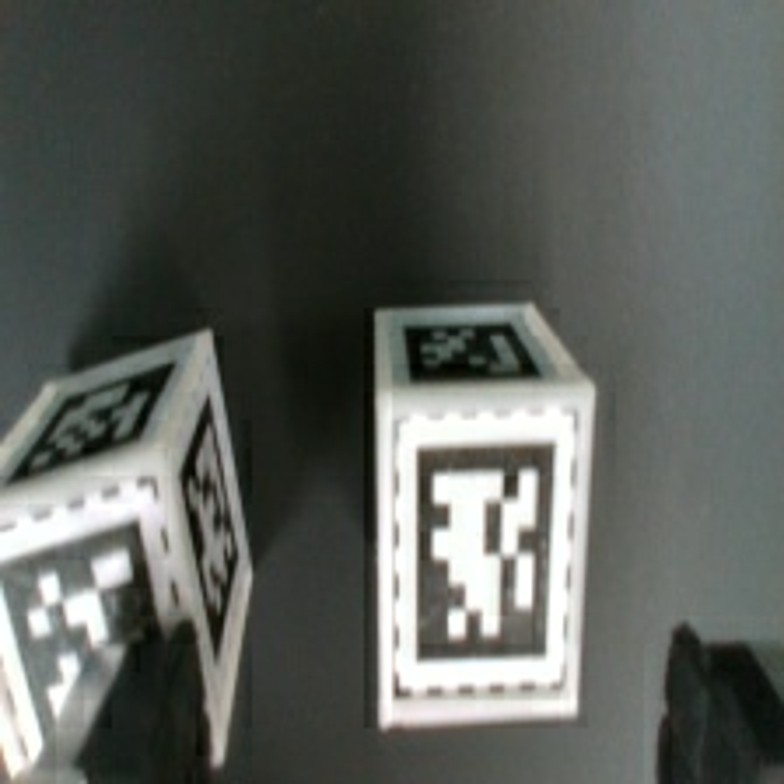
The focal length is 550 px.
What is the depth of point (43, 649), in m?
0.080
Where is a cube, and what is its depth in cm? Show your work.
Location: (484, 421)
Endpoints: (379, 516), (586, 516)
Size in the image = 586 - 379 = 207 px
Actual size: about 3.0 cm
Depth = focal length * actual size / size in the image = 550 * 3.0 / 207 = 8.0 cm
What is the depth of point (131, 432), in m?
0.079
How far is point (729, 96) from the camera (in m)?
0.102
